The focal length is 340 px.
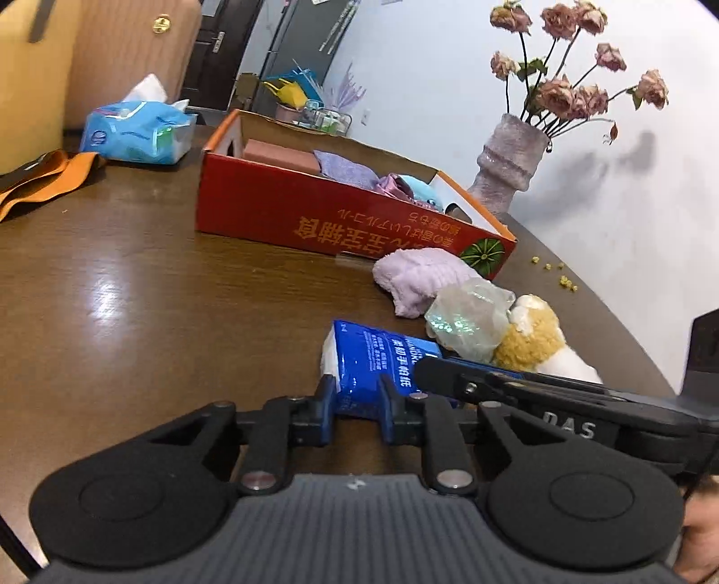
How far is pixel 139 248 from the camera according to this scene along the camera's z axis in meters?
0.213

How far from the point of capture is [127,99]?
0.929 feet

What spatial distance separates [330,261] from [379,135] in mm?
1581

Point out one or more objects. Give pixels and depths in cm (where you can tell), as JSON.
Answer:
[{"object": "blue tissue packet", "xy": [135, 130], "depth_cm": 28.1}, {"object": "blue pocket-tissue pack", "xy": [382, 360], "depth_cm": 17.8}, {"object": "red cardboard box", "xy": [314, 211], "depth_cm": 26.7}, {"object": "orange strap", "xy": [41, 179]}, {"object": "lilac fluffy cloth", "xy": [418, 274], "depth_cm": 26.4}]

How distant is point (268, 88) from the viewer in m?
2.340

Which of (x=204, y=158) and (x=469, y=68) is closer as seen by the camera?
(x=204, y=158)

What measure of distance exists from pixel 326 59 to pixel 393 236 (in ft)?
9.640

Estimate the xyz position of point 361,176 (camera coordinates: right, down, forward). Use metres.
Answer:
(0.005, -0.159, 0.416)

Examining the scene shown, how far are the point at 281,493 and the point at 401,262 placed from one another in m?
0.233

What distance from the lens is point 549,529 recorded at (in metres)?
0.040

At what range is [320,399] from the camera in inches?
4.18

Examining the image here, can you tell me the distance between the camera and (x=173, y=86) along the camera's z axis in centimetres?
36.7

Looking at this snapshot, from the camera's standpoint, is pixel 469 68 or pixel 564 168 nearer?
pixel 564 168

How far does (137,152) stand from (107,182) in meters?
0.055

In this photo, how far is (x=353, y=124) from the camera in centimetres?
190.3

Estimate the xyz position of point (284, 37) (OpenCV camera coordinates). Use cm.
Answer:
(-62.5, -221.2, 215.1)

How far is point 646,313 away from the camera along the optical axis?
52.6cm

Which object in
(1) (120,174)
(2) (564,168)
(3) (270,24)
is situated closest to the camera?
(1) (120,174)
